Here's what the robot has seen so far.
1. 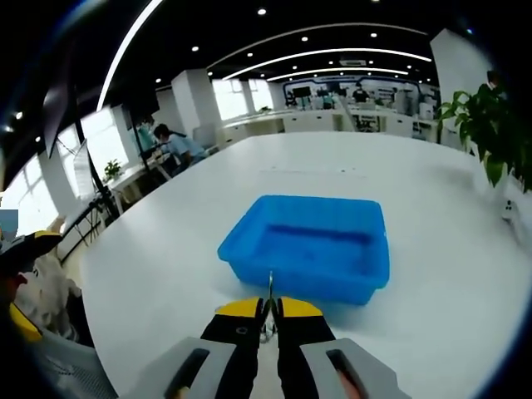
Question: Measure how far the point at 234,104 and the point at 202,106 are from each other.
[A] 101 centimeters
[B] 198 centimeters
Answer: [B] 198 centimeters

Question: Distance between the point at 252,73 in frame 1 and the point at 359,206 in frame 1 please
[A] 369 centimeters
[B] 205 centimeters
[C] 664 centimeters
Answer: [C] 664 centimeters

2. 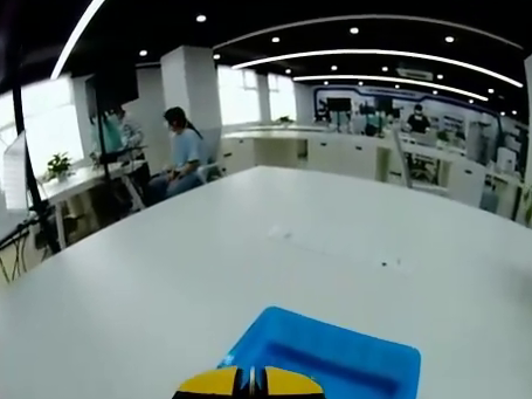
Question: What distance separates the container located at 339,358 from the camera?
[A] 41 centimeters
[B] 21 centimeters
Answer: [B] 21 centimeters

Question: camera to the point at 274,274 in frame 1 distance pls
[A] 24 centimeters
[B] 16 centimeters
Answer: [B] 16 centimeters

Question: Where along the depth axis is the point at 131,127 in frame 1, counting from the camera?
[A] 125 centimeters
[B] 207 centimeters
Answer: [A] 125 centimeters

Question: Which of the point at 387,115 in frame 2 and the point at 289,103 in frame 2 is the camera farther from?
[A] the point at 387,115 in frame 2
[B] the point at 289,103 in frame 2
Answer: [B] the point at 289,103 in frame 2

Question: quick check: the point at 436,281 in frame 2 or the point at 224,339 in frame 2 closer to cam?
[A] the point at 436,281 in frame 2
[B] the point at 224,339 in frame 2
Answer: [B] the point at 224,339 in frame 2

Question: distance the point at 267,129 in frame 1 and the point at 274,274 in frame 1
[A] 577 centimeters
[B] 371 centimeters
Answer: [B] 371 centimeters

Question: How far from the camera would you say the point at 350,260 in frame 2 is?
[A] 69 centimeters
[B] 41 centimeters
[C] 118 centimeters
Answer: [B] 41 centimeters

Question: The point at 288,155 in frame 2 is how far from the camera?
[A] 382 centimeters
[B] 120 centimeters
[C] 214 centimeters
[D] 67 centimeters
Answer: [A] 382 centimeters

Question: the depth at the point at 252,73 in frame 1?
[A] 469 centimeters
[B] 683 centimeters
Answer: [A] 469 centimeters

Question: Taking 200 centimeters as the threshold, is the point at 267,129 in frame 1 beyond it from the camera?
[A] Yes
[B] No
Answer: [A] Yes

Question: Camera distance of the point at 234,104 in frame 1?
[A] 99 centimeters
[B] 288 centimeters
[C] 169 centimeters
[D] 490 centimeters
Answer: [D] 490 centimeters

